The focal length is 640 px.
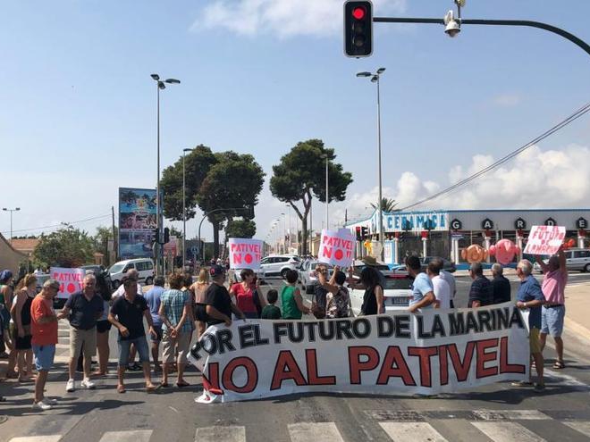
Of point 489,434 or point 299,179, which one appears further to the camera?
point 299,179

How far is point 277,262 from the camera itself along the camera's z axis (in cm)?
4446

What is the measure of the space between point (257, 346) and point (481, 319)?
310cm

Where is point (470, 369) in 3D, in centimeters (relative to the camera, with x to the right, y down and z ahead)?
(236, 199, 879)

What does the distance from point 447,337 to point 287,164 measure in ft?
206

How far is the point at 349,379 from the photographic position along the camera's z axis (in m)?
8.63

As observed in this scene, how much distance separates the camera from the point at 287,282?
34.8ft

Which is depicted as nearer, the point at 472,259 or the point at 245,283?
the point at 245,283

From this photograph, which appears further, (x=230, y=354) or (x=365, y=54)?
(x=365, y=54)

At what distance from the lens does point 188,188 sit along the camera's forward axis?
7518 cm

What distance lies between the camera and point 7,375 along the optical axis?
10.3m

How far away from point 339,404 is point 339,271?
384 cm

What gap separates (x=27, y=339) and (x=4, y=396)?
1005 millimetres

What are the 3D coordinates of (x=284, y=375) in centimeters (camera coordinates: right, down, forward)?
(-14, 207, 864)

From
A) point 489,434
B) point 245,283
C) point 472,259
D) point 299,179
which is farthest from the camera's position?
point 299,179

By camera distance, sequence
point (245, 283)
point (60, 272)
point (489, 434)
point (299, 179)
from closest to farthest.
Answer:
point (489, 434), point (245, 283), point (60, 272), point (299, 179)

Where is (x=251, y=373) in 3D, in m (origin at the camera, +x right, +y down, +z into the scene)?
(-0.58, 2.03, 8.53)

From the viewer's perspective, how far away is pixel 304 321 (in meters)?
8.74

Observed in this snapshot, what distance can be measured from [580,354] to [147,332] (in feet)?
32.1

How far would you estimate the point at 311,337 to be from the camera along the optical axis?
28.7ft

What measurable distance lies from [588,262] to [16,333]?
44.1 meters

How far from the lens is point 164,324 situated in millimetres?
9814

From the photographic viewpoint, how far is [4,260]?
62.9 metres
